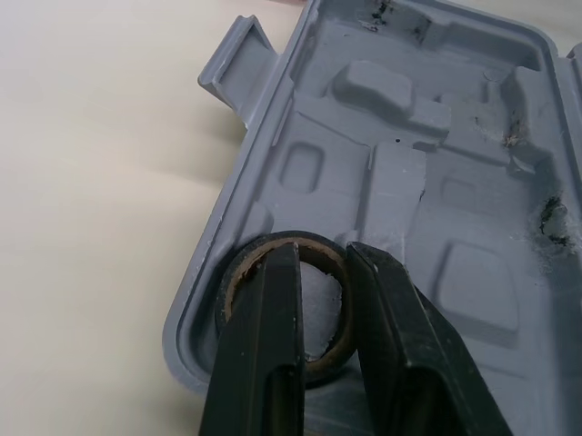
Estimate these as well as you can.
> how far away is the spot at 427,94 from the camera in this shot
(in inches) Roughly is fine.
6
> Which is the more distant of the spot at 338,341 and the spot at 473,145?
spot at 473,145
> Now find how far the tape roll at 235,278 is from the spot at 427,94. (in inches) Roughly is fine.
5
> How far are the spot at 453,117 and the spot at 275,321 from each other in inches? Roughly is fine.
5
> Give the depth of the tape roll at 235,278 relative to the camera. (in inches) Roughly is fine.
4
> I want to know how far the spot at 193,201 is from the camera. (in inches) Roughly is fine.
5
